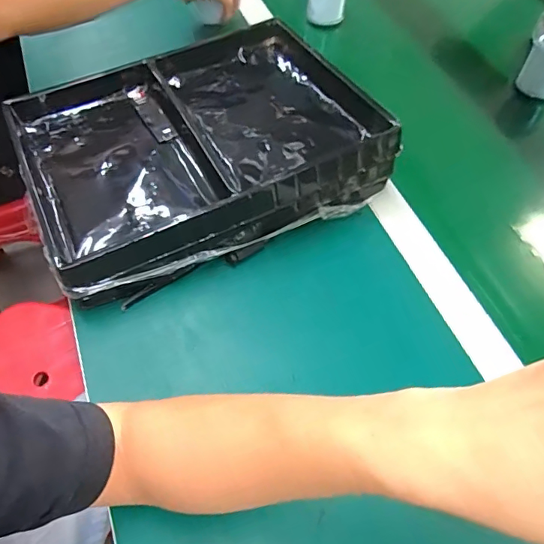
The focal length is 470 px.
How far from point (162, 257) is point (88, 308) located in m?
0.090

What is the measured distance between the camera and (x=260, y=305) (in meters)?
0.506

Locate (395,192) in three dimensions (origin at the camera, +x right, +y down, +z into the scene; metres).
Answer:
(0.138, -0.090, 0.581)

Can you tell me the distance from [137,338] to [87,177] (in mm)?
195

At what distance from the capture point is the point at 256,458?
0.249 meters

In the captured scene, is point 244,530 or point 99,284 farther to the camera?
point 99,284

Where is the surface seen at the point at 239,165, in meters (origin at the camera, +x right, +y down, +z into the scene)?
(-0.038, -0.115, 0.528)

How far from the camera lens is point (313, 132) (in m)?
0.559

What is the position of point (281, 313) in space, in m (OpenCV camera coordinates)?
(0.008, 0.045, 0.509)

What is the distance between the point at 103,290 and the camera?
44.5cm

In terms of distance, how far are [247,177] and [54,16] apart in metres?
0.317

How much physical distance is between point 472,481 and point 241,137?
1.455 ft

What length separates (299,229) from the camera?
532mm

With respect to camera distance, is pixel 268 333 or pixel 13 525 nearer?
pixel 13 525

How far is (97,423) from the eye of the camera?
295 mm

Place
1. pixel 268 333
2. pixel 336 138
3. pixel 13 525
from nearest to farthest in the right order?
pixel 13 525 < pixel 268 333 < pixel 336 138

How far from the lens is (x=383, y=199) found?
1.886 feet

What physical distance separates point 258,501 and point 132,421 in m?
0.101

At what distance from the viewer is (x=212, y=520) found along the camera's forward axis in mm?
395

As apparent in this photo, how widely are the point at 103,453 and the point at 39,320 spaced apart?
0.571 m

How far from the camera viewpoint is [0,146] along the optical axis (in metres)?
0.841

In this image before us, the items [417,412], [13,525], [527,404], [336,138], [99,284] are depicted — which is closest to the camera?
[527,404]
